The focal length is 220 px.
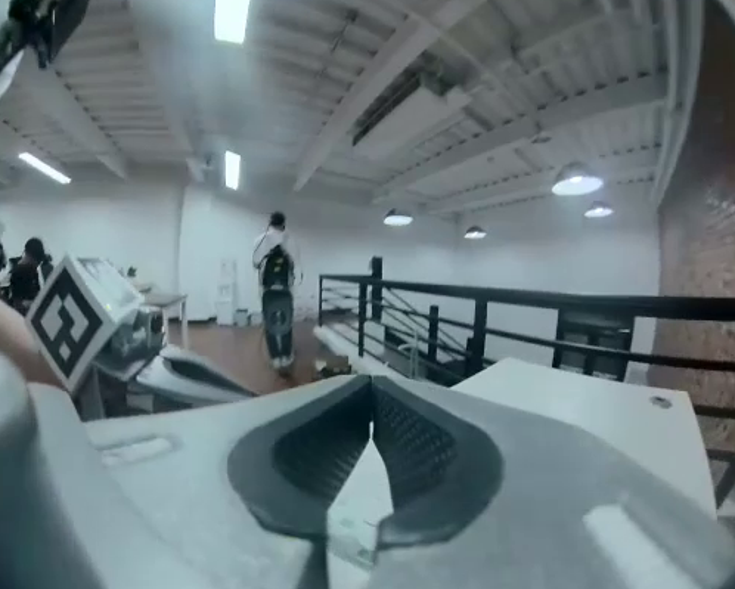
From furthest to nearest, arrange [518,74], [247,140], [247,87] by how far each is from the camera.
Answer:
[247,140] → [247,87] → [518,74]

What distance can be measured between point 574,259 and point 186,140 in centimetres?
750.4

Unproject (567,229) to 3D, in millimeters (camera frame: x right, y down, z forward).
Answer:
(4713, -1375, 4033)

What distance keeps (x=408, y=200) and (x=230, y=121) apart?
4379 millimetres

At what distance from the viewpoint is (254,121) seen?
2.28 metres

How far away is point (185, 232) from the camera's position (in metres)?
3.36

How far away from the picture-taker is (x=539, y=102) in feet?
5.29

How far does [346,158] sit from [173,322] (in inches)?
172.90

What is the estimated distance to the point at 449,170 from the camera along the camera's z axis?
3.20 metres

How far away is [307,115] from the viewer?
2.27m

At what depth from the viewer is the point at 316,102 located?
2.02 metres

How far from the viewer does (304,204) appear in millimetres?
4441

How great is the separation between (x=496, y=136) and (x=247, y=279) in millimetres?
4861

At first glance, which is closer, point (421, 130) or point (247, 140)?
point (421, 130)

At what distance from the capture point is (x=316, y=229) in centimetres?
462.9

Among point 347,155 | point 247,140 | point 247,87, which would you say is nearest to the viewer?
point 247,87

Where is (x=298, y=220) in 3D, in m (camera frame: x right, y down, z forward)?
(-1.462, -1.534, 4.429)

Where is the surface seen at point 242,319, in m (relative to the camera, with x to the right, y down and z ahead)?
(-2.283, 0.505, 3.838)

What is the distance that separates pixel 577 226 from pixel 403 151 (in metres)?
4.42

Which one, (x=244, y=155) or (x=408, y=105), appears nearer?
(x=408, y=105)

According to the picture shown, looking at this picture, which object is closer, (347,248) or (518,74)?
(518,74)

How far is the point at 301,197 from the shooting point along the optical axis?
14.378ft

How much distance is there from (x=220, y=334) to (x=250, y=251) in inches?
66.31
